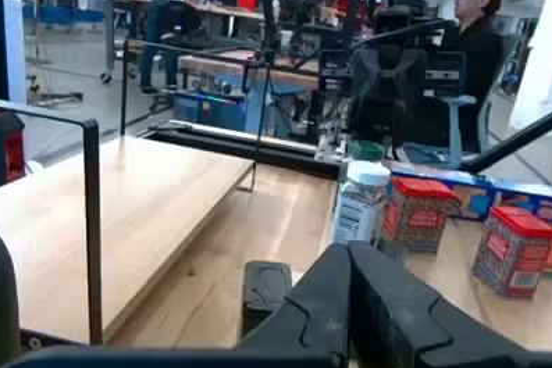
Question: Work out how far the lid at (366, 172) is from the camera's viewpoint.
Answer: The depth is 18.2in.

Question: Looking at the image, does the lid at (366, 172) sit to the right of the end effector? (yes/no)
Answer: Yes.

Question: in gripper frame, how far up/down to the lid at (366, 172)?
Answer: Shift 3.6in down.

